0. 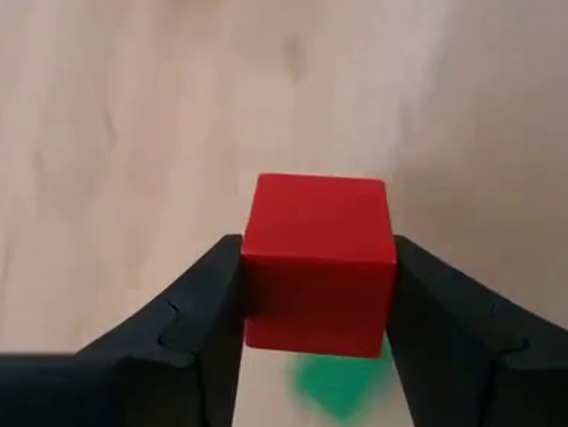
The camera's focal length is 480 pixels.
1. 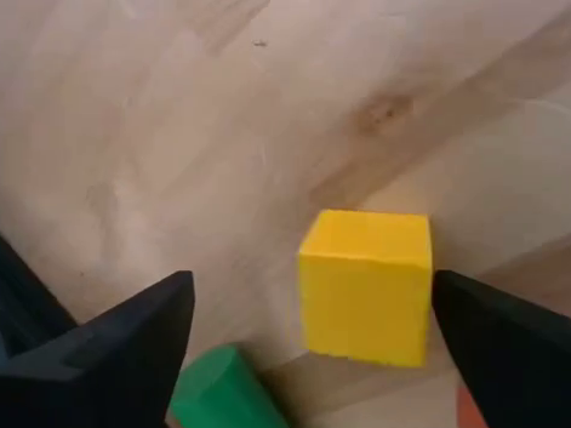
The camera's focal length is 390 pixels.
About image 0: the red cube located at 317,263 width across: 1.1 inches
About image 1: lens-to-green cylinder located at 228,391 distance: 5.1 inches
